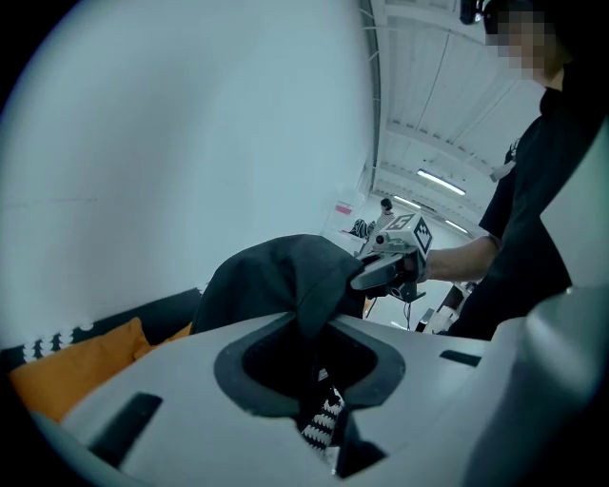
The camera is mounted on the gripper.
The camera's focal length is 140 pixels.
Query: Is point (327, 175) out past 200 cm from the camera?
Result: no
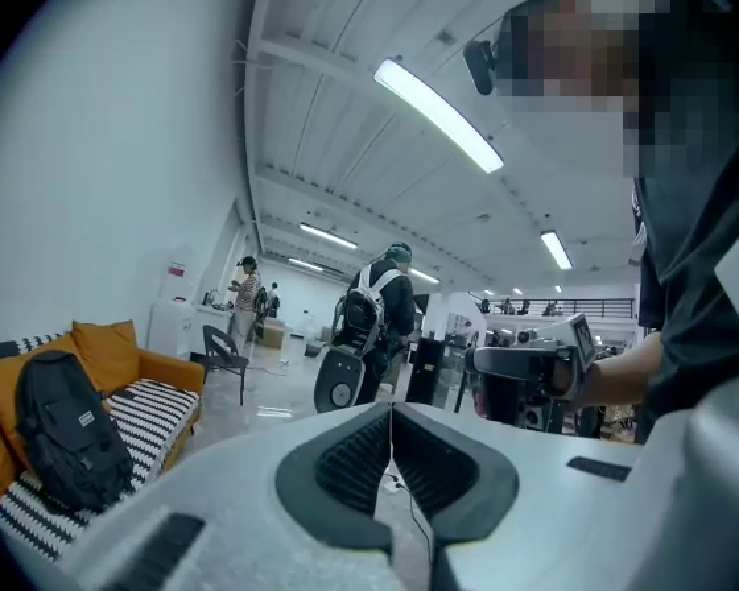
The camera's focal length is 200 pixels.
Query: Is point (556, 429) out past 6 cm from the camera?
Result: yes
